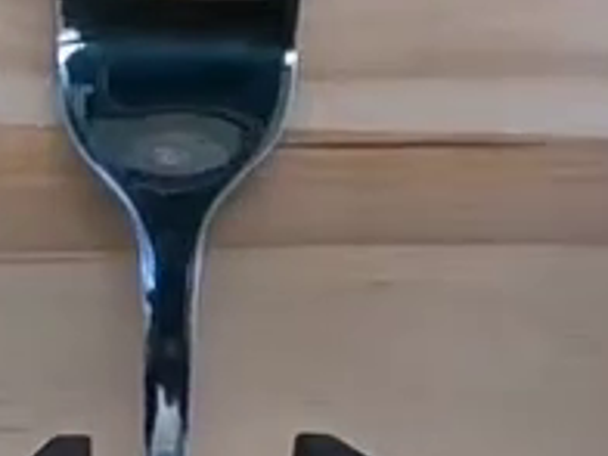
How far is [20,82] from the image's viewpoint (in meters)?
0.112

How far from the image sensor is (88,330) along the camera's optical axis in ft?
0.397

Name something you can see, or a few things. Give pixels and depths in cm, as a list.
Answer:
- fork (175, 113): 11.0 cm

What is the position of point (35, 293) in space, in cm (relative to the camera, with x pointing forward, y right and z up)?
(11.9, -3.3, -0.8)

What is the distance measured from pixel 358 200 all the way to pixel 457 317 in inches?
0.75

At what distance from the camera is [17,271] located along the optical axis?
0.387 ft

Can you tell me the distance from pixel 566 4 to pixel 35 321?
0.069m

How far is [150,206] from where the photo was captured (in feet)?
0.369

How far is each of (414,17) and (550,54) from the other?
0.050ft

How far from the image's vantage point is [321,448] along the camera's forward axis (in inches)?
4.05

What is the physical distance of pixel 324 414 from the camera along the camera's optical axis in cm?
12.6

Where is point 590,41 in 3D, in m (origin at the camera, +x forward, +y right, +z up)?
(0.117, 0.030, 0.020)

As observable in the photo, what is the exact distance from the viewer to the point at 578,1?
116 millimetres

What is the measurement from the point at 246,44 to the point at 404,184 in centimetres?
2.5

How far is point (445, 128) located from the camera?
11.8cm
